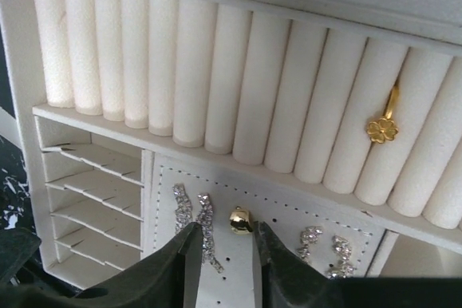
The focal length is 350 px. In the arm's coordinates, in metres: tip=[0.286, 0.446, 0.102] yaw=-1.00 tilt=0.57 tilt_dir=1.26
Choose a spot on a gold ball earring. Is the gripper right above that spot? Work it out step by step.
Gold ball earring: at (240, 220)
Where the gripper would land: (230, 223)
Offset right in the image ≈ 0.005 m
Offset up in the image ≈ 0.003 m
Image right, in the arm's axes = (cos(yaw), sin(yaw)) = (cos(-1.00), sin(-1.00)) = (0.540, -0.841)
Image up, in the arm's axes = (-sin(yaw), cos(yaw)) = (0.841, 0.540)
Move = offset right × image right + offset up × image up = 0.005 × (0.540, -0.841) + 0.003 × (0.841, 0.540) = (0.005, -0.003) m
Target = tip + move = (0.286, 0.446) + (0.005, -0.003) = (0.291, 0.443) m
Length of the move = √(0.005² + (-0.003)²) = 0.006 m
Lined up (within 0.02 m)? 0.006 < 0.02, so yes
